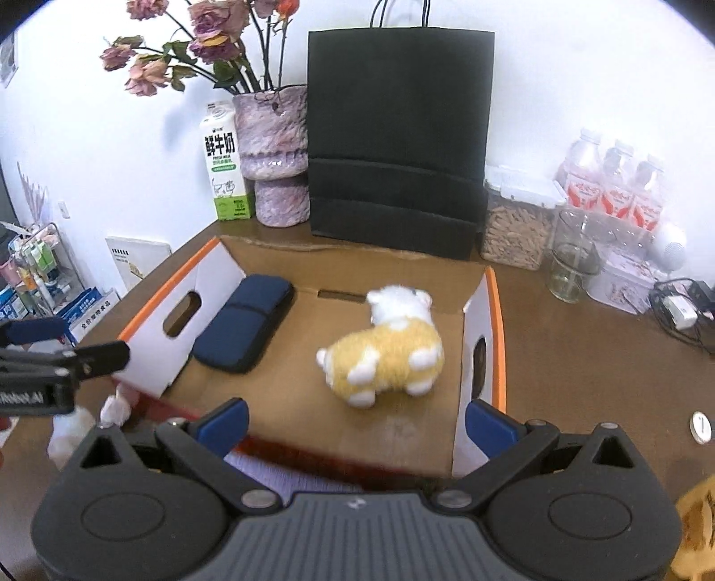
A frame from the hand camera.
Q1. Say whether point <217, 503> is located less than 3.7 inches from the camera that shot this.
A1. Yes.

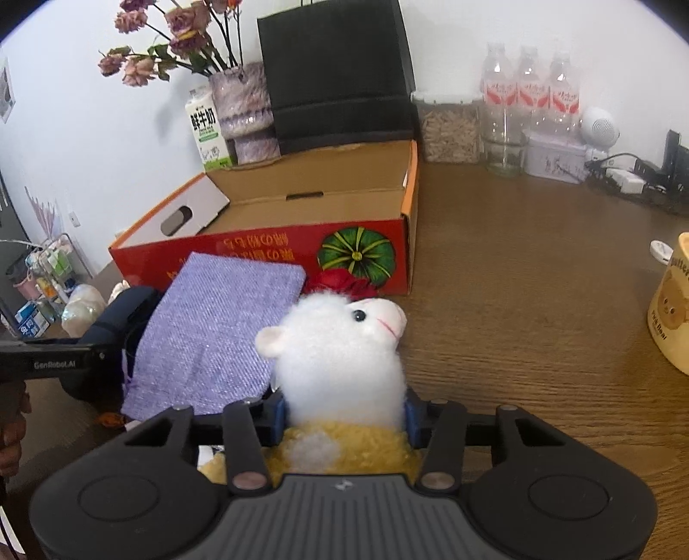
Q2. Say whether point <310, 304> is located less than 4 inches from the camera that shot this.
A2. No.

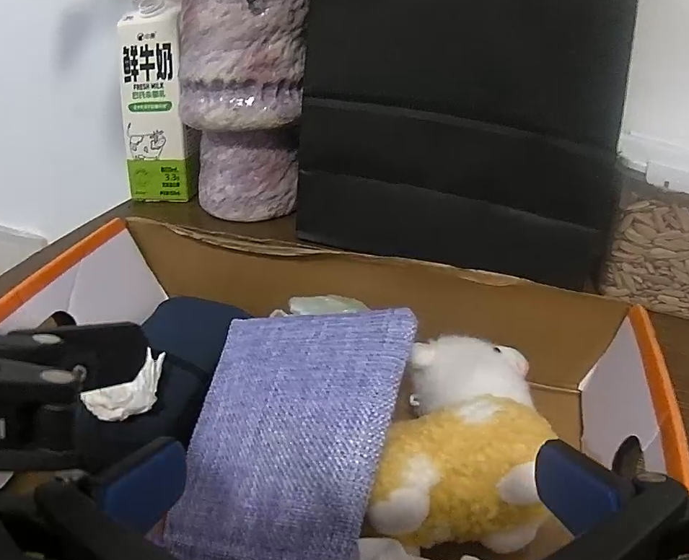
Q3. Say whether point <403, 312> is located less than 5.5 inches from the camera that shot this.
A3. No.

